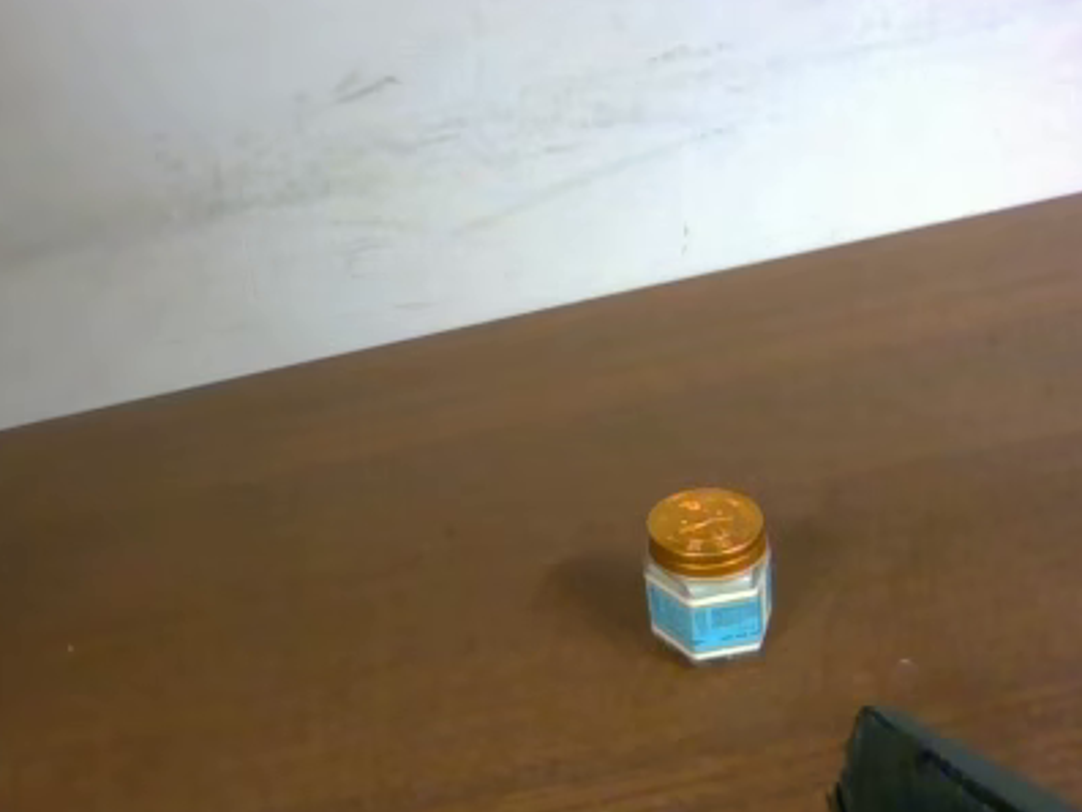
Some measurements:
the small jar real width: 41 mm
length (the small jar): 61 mm
